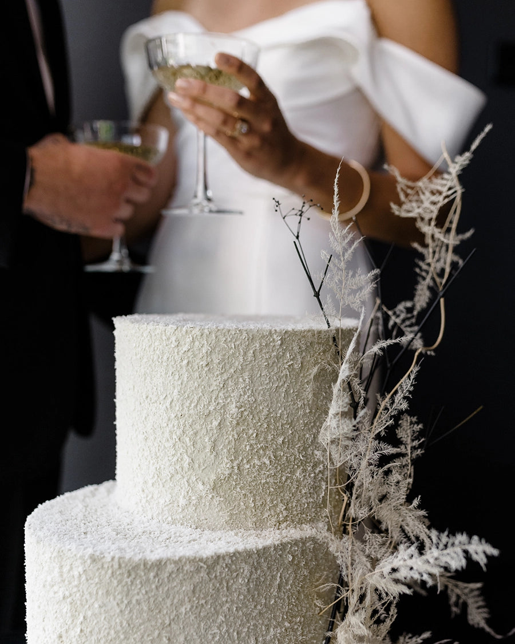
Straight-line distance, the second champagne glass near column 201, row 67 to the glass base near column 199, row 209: 12 centimetres.
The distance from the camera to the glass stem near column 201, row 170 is 88 centimetres.
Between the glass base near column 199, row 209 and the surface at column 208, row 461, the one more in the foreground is the surface at column 208, row 461.
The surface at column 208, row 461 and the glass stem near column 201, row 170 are 31 centimetres apart.
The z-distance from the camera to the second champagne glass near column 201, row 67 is 80 centimetres.
